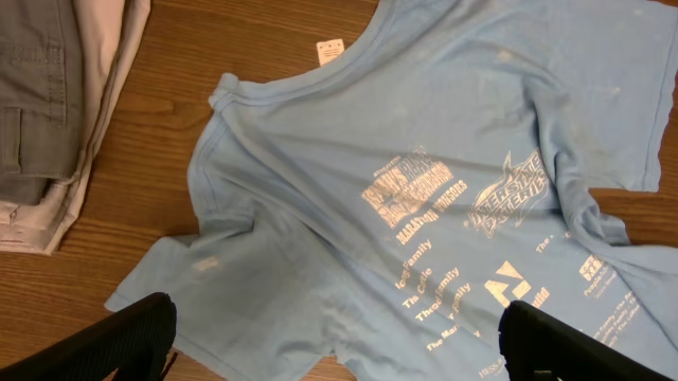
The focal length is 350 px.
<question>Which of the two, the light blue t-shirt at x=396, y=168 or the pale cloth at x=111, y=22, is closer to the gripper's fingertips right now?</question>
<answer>light blue t-shirt</answer>
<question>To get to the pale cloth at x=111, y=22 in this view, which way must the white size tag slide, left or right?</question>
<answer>left</answer>
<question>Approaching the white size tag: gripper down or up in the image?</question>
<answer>up</answer>
